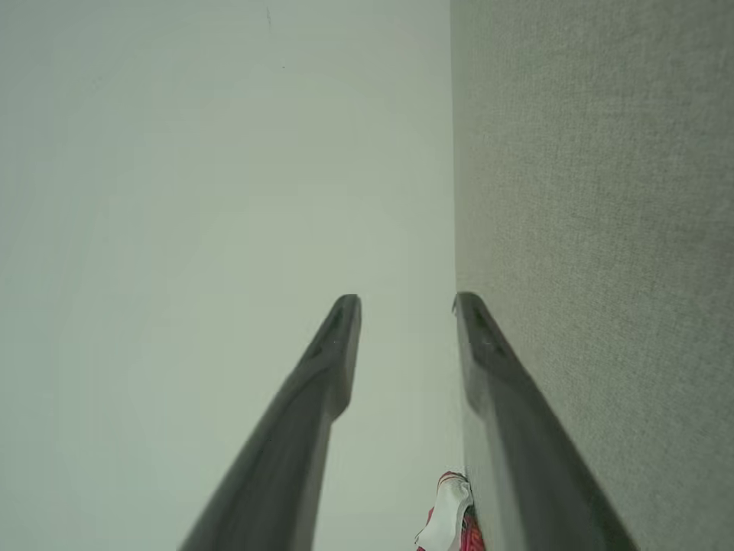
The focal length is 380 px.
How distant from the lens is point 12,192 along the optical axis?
58.4 centimetres

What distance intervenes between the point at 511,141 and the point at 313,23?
1.452 feet

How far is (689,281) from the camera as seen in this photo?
4.92 inches

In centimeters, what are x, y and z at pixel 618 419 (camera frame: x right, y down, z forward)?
(12.1, 7.0, 17.2)

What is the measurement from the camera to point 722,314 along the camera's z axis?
116 mm

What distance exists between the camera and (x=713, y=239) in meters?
0.114

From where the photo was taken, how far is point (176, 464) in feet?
2.537

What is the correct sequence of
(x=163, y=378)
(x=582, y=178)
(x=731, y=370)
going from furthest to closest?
1. (x=163, y=378)
2. (x=582, y=178)
3. (x=731, y=370)

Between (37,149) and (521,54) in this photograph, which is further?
(37,149)

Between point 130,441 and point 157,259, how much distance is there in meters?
0.382

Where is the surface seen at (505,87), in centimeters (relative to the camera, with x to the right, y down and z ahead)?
(9.0, -12.2, 23.7)

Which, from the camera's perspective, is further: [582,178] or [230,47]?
[230,47]

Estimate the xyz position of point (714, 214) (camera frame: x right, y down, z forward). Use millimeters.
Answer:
(113, -20, 112)

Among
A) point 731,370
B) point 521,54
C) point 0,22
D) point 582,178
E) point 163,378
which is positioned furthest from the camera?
point 163,378

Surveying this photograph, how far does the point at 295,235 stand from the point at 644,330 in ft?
1.807

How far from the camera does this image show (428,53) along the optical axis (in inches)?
22.00

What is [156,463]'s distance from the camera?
76.8cm

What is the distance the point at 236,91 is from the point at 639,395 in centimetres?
60.9

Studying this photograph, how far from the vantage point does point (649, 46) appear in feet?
0.404

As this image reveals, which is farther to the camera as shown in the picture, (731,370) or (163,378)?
(163,378)

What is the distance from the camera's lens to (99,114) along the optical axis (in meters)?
0.558

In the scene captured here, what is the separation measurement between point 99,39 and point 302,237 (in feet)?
1.259

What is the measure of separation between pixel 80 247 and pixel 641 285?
74.0cm
